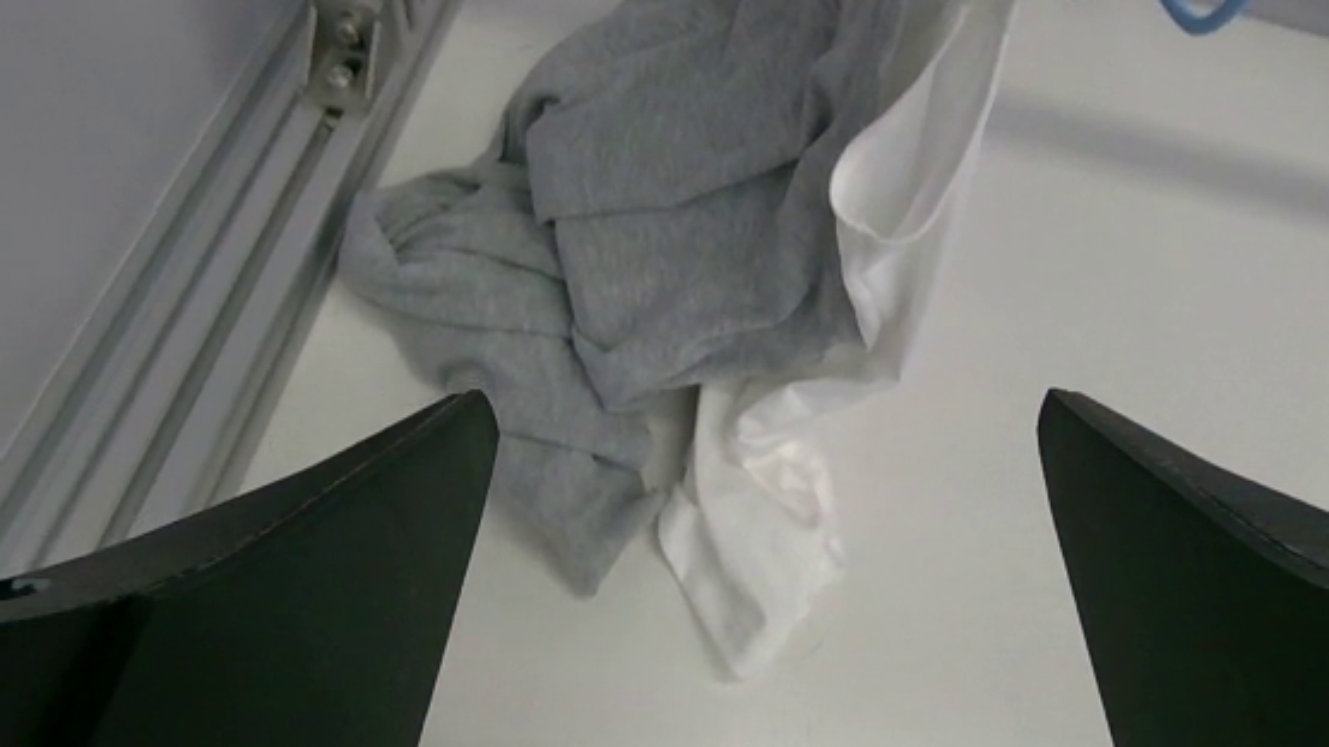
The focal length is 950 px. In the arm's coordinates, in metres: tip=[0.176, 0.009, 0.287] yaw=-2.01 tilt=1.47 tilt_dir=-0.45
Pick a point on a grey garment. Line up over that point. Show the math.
Grey garment: at (654, 174)
Spot straight below the gripper: (652, 720)
Error right in the image: about -0.021 m
Error up in the image: about 0.198 m
Image right, in the arm's axes = (cos(yaw), sin(yaw)) = (cos(-2.01), sin(-2.01)) = (-0.425, -0.905)
Image up, in the arm's axes = (-sin(yaw), cos(yaw)) = (0.905, -0.425)
Move = error right * image right + error up * image up = -0.021 * (-0.425, -0.905) + 0.198 * (0.905, -0.425) = (0.188, -0.065) m
New position = tip + move = (0.176, 0.009) + (0.188, -0.065) = (0.364, -0.056) m
Length of the move = sqrt(0.188^2 + (-0.065)^2) = 0.199 m
Lined up before the move (within 0.02 m)? 0.199 >= 0.02, so no
